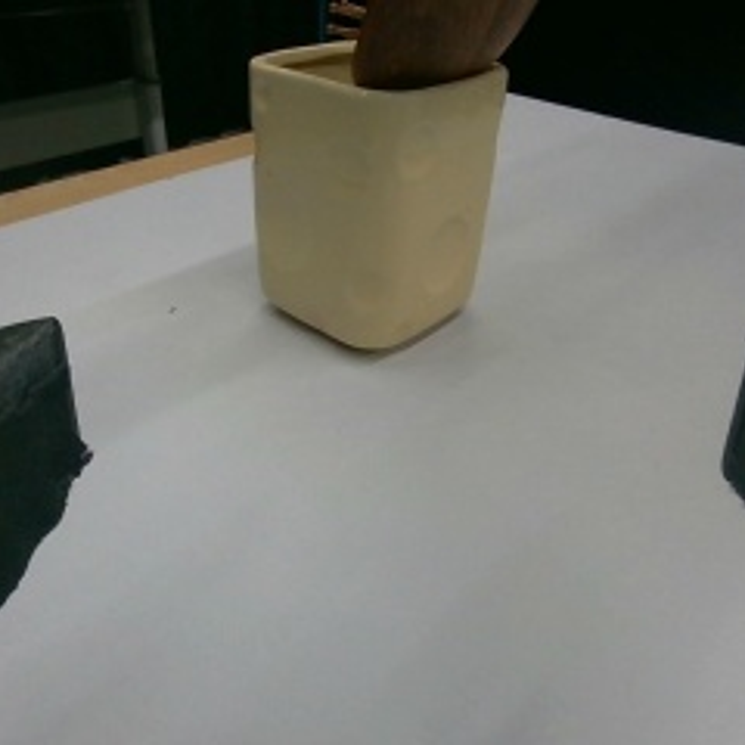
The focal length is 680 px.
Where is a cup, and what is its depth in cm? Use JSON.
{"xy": [380, 194], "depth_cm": 24.7}
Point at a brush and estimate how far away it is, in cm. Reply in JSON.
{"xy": [433, 41], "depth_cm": 23.4}
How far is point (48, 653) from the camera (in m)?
0.175
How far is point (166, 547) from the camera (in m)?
0.205
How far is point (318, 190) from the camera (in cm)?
25.9
